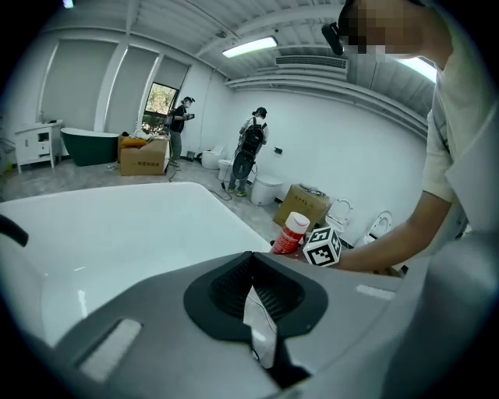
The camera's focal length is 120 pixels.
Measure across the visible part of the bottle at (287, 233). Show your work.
Physical size ≈ 5.6 cm
Endpoints: (280, 230), (299, 240)
Size in pixels = √((299 − 280)² + (240 − 230)²) = 21 px
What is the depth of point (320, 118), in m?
1.660
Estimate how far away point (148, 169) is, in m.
1.483
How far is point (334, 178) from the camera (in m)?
1.737
